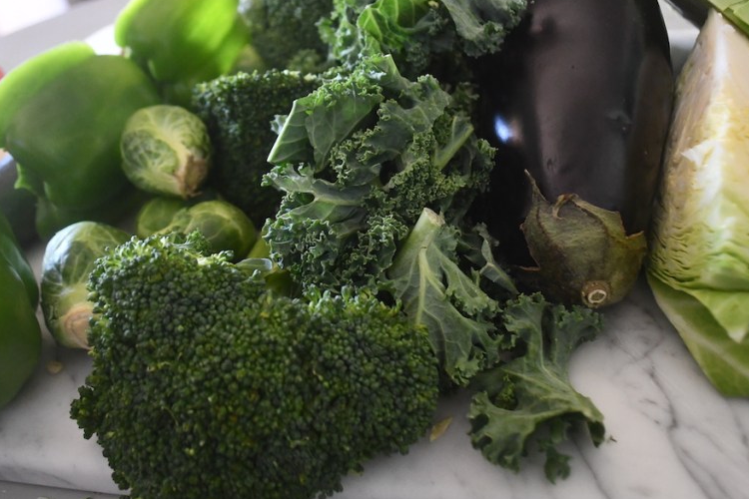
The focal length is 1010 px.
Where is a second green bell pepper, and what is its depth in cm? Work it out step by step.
Pixel: (68, 122)
Opposite edges: (37, 196), (96, 54)
Apparent span = sqrt((96 - 37)**2 + (196 - 54)**2) = 154 px
Real span ~ 7.0 cm
Depth = focal length * real span / apparent span = 1010 * 7.0 / 154 = 45.9 cm
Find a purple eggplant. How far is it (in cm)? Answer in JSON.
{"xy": [578, 119], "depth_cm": 37.0}
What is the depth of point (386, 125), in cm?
35.9
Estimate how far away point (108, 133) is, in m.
0.459
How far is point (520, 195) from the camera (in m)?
0.376
